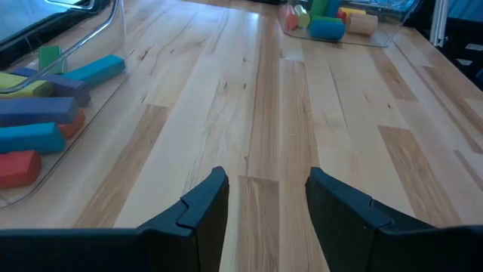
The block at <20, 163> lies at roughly 7.7in from the camera.
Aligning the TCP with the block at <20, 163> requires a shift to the left.
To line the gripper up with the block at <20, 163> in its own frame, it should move 7.6in left and 1.2in down.
